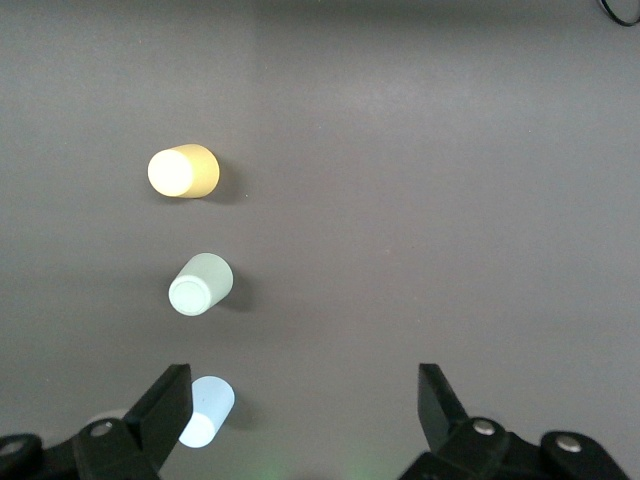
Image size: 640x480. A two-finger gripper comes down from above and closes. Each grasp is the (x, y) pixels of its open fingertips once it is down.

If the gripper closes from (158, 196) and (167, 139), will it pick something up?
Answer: Yes

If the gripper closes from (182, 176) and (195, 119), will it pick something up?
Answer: No

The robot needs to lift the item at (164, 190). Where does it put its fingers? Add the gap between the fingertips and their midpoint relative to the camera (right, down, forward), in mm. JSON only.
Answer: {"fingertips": [[178, 141], [188, 203]], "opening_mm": 79, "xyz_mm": [-179, -89, 498]}

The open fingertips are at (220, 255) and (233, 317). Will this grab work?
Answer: No

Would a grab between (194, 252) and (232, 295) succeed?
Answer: No

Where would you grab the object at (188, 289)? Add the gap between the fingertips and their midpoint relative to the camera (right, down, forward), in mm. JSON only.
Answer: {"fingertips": [[176, 267], [222, 307]], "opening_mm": 82, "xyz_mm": [-167, 63, 526]}

